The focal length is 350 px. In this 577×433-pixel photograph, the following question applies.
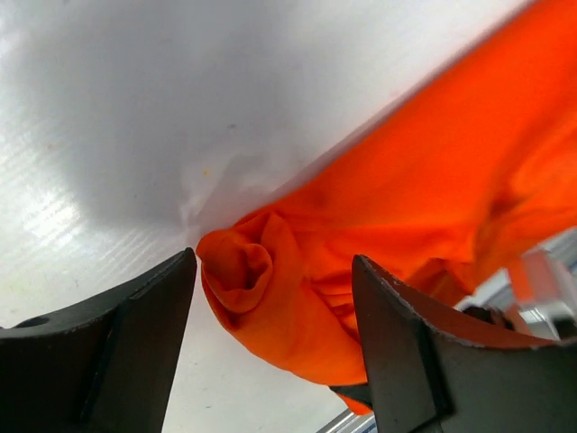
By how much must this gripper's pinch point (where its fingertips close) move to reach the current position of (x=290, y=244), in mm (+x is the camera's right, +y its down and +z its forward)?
(8, -5, 21)

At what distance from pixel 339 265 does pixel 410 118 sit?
0.283 feet

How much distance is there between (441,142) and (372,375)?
12.7 cm

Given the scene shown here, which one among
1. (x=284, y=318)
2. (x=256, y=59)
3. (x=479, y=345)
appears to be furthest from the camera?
(x=284, y=318)

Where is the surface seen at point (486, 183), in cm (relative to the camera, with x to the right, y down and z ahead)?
(11.9, -2.1, 21.0)

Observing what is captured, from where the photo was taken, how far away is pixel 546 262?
187 mm

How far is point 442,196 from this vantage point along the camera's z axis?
7.82 inches

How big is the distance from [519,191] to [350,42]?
0.163 metres

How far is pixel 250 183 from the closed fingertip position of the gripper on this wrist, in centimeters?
3.7

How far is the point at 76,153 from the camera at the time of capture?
0.403 feet

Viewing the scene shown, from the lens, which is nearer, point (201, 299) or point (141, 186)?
point (141, 186)

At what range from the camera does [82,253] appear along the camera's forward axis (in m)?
0.145

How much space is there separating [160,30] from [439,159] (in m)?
0.147

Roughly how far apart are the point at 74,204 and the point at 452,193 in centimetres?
18.8

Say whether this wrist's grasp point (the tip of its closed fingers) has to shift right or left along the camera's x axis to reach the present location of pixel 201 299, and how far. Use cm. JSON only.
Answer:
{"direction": "left", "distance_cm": 4.0}

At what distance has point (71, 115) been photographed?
116mm

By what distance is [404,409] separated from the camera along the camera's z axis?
0.083 metres

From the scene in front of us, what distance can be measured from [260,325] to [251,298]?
1.6cm

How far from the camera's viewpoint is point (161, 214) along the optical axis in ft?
0.491

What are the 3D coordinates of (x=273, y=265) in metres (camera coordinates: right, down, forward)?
(-0.006, 0.021, 0.162)

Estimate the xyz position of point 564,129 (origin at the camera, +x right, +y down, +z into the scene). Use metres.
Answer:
(0.169, -0.054, 0.212)

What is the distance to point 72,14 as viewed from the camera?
0.102 metres

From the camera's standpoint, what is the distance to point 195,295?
18.4 centimetres

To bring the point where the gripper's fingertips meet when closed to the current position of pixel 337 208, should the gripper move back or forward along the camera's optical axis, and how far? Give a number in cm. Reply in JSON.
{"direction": "forward", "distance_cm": 3.0}

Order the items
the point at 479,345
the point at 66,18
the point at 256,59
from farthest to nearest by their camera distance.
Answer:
the point at 256,59 → the point at 66,18 → the point at 479,345

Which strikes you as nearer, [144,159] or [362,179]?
[144,159]

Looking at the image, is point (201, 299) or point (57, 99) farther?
point (201, 299)
